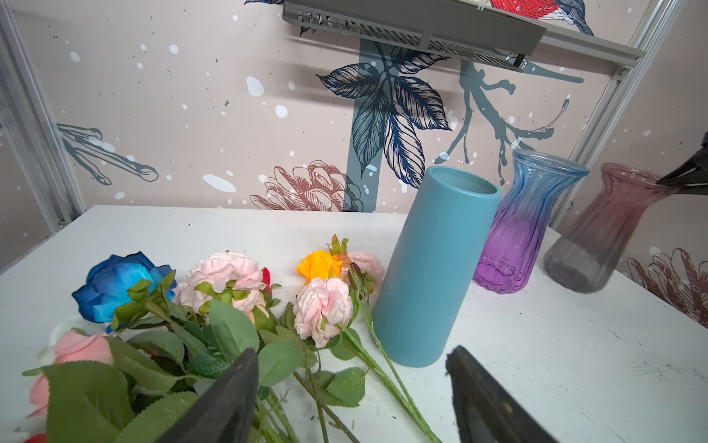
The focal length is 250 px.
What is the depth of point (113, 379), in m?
0.167
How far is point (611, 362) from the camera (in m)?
0.355
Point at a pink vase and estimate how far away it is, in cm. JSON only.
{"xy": [581, 260], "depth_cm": 50.7}
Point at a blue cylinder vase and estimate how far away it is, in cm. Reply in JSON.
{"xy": [453, 209], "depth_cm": 22.1}
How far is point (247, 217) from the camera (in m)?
0.532
